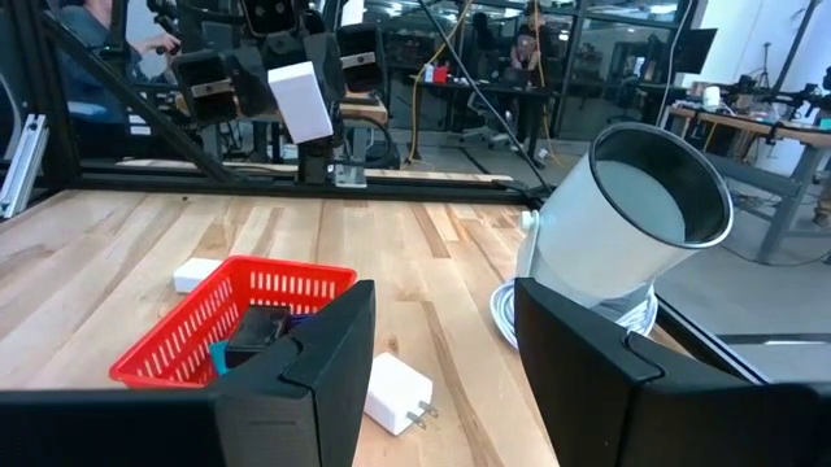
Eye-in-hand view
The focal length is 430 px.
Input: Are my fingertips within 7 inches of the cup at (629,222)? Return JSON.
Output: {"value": false}
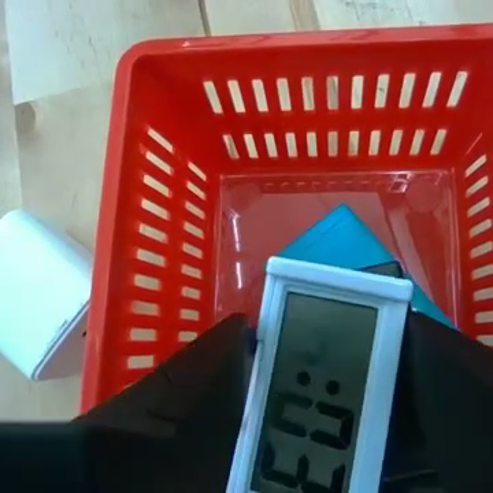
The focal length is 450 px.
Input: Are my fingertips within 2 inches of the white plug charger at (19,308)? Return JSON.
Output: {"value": false}
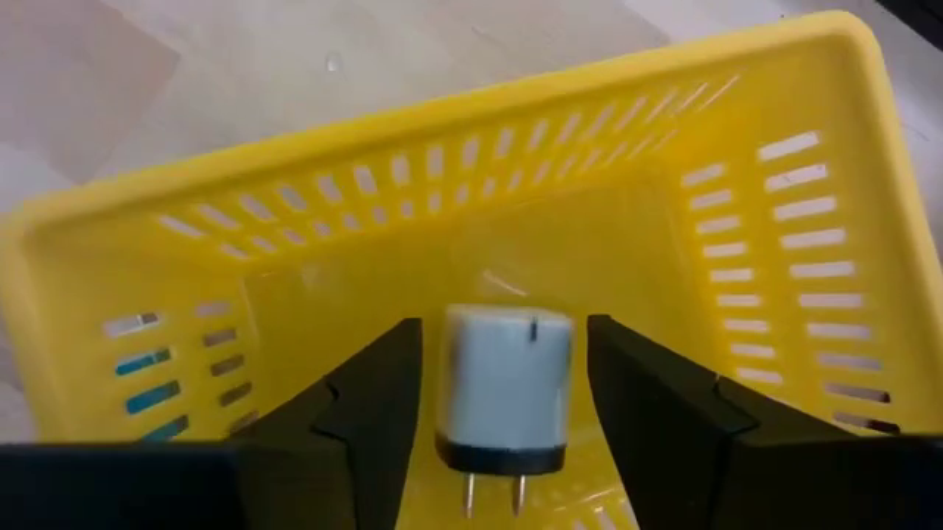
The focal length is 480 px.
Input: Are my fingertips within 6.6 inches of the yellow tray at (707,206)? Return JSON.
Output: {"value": true}
